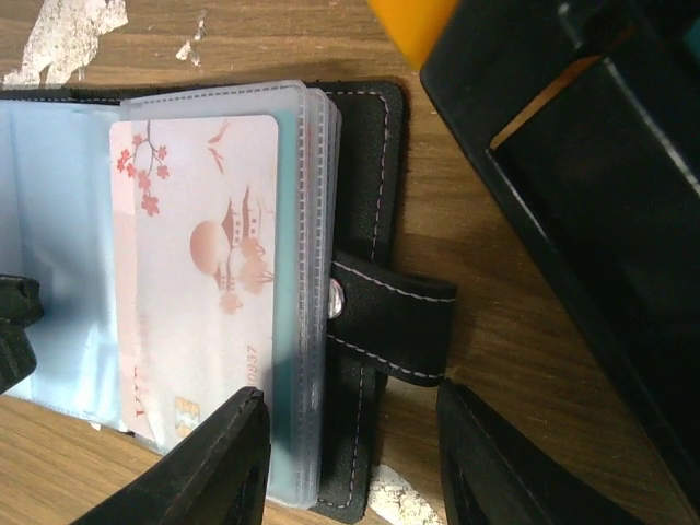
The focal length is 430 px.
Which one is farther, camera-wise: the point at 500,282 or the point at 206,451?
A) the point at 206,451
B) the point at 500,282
B)
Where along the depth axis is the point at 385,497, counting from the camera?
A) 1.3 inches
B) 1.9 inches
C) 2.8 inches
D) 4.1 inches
D)
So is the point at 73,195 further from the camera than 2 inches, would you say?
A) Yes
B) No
A)
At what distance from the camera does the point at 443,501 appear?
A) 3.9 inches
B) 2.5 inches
A)
